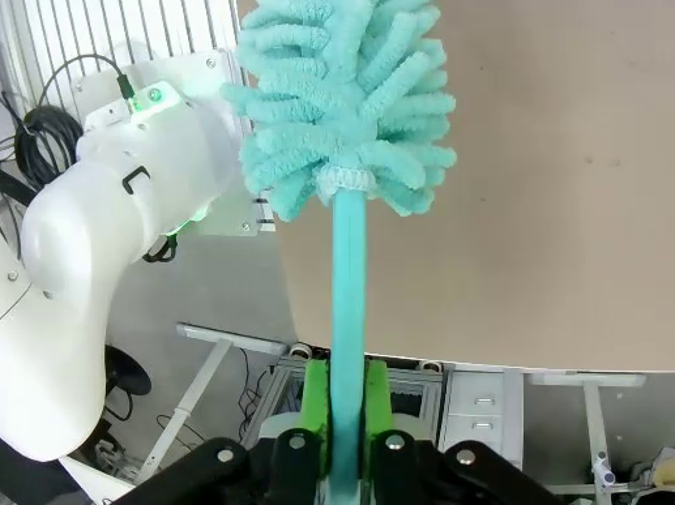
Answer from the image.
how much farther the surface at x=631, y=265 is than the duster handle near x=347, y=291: 8.8 inches
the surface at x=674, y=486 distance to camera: 62.8 inches
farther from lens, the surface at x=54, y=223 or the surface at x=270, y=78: the surface at x=54, y=223
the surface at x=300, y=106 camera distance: 5.0 inches
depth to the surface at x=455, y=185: 14.1 inches
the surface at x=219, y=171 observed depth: 20.9 inches
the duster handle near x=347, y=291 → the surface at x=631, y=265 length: 13.2 inches
